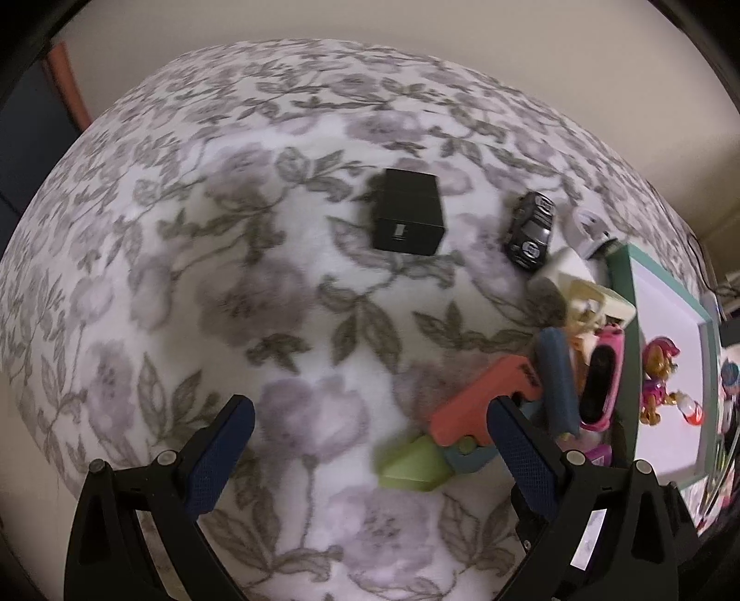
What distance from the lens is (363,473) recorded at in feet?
0.441

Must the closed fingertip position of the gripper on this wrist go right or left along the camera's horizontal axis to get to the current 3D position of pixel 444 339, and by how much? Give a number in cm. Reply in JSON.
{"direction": "right", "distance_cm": 4.4}

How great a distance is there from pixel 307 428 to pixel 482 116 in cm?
34.7

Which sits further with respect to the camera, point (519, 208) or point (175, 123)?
point (175, 123)

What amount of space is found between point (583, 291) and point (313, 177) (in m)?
0.201

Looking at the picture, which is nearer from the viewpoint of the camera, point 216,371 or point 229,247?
point 216,371

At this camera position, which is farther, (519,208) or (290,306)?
(519,208)

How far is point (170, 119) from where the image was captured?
0.710 ft

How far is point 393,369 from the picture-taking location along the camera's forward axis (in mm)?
154

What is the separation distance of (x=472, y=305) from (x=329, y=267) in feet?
0.303

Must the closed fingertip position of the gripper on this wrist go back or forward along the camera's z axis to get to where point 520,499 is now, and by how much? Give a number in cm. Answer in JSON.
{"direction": "back", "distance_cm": 1.9}

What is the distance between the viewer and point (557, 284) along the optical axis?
0.499 ft

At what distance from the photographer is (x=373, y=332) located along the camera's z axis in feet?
0.521

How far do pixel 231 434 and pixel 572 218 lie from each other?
0.280 m

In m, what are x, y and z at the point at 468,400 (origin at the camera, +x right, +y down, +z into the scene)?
(0.051, 0.042, 0.135)

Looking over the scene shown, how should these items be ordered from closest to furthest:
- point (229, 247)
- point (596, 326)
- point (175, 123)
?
point (596, 326)
point (229, 247)
point (175, 123)

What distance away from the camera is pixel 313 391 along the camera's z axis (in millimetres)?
146

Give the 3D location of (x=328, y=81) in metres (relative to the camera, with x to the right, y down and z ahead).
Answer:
(-0.048, -0.281, 0.248)

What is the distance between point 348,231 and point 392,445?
13.2 centimetres

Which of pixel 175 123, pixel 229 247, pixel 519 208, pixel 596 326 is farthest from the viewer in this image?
pixel 175 123

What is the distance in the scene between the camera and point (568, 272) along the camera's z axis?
0.155 meters

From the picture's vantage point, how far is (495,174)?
0.213 m

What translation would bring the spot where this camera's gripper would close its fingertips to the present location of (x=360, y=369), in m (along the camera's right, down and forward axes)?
(-0.005, -0.007, 0.022)

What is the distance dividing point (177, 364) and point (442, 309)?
165mm

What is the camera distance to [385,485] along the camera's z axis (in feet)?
0.410

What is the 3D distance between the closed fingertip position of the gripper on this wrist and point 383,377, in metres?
0.023

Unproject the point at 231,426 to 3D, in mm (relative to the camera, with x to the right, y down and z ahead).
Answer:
(-48, 38, 87)
